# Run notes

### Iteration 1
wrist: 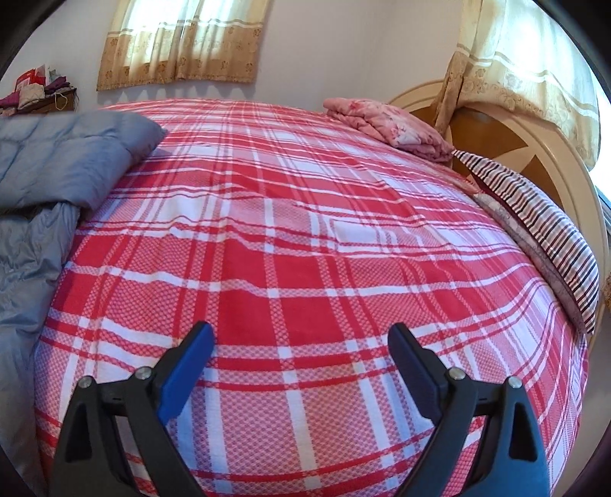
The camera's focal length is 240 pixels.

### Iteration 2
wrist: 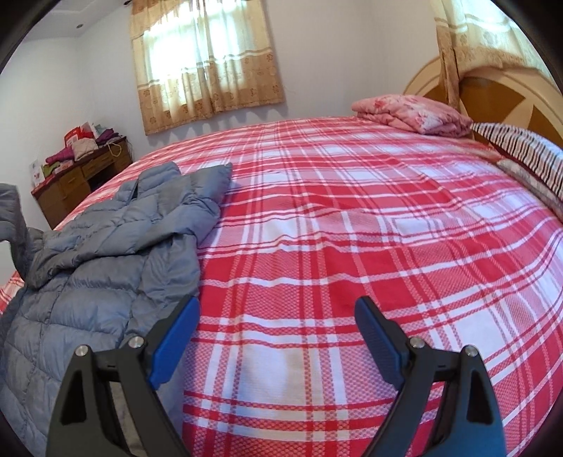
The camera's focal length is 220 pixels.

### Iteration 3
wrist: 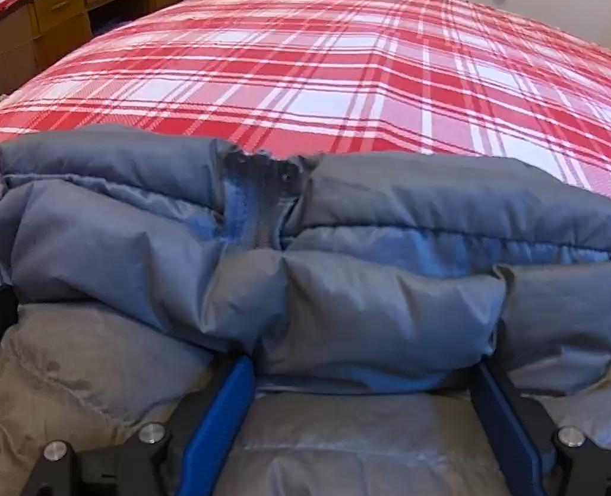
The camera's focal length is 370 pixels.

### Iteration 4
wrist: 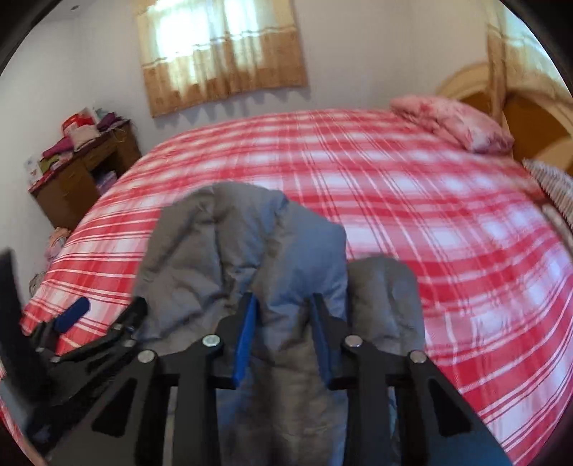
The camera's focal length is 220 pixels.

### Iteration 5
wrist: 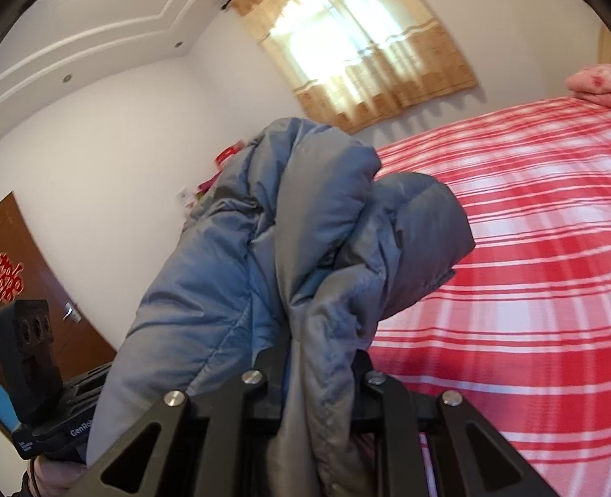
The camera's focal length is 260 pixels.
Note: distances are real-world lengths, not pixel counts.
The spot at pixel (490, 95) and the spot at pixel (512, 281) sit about 204.9cm from each other.
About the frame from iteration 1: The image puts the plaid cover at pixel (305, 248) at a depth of 18.4cm.
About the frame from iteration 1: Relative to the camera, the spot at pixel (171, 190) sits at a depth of 20.8cm.
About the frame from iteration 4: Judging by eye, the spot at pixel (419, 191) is 40.0cm from the camera.
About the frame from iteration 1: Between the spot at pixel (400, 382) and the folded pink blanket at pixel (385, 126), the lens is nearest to the spot at pixel (400, 382).
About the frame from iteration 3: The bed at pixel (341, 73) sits 30.4cm from the camera.
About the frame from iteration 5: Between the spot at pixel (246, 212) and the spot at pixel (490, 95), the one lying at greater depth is the spot at pixel (490, 95).
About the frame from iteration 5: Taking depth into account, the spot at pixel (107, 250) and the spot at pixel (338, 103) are 226.8cm apart.
